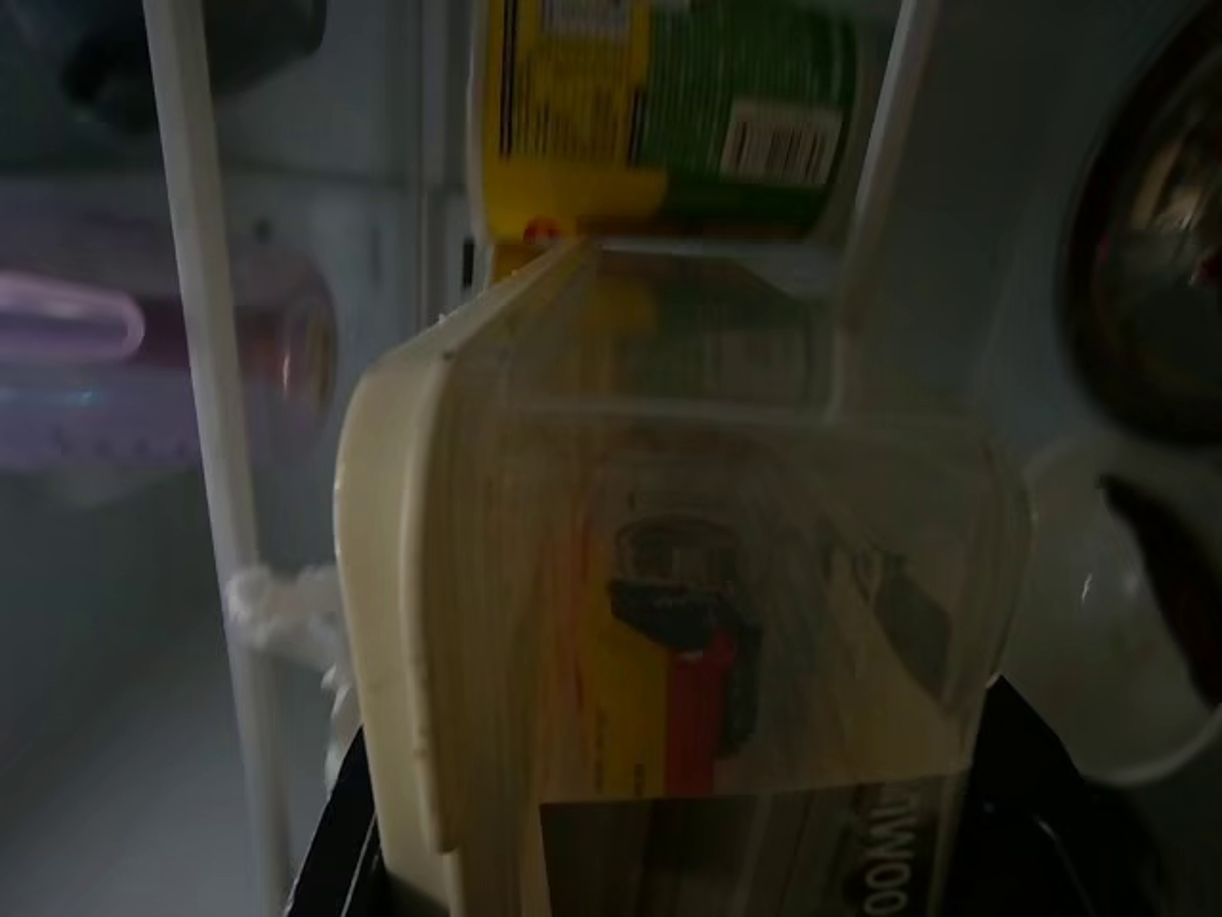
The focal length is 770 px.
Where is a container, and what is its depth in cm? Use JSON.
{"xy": [739, 705], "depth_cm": 6.6}
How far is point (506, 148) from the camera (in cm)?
22.5
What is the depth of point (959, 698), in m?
0.07
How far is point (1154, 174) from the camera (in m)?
0.32
